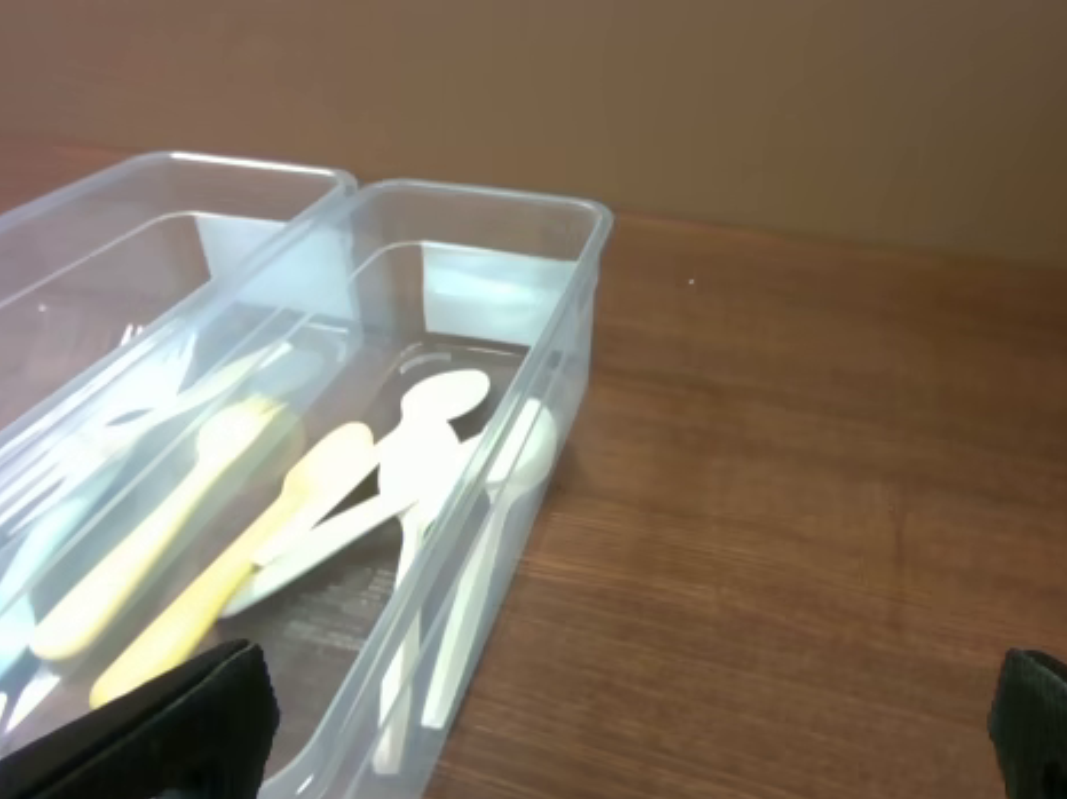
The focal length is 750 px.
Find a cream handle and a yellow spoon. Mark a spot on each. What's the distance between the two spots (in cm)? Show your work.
Cream handle: pixel (85, 607), depth ≈ 28.1 cm
Yellow spoon: pixel (335, 465), depth ≈ 33.5 cm
Gap across the image ≈ 9.0 cm
Depth gap = 33.5 - 28.1 = 5.4 cm
Total distance = √(gap across the image² + depth gap²) = √(9.0² + 5.4²) = 10.5 cm
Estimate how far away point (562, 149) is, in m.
0.60
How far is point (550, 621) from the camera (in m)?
0.29
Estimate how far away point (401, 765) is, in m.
0.22
